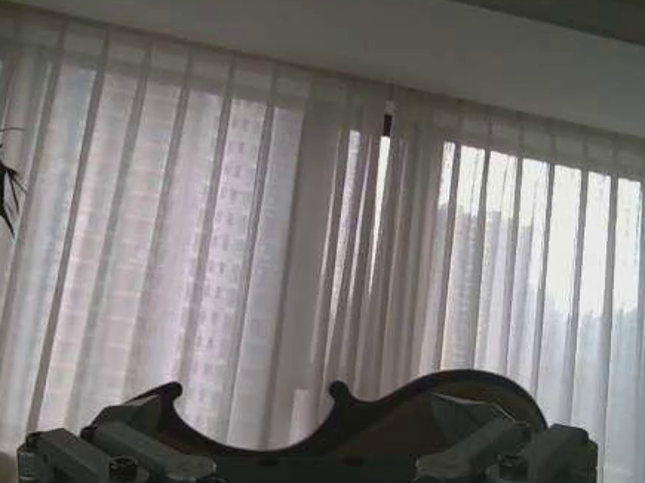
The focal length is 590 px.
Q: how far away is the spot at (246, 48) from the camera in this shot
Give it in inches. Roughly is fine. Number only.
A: 99
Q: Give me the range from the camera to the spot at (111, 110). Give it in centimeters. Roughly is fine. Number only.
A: 251
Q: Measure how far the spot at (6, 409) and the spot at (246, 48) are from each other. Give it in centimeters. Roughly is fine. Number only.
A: 181
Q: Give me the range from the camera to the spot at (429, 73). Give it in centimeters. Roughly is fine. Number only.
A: 253
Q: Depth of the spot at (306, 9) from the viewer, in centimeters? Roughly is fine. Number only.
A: 212
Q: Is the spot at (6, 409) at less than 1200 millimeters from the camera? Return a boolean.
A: False
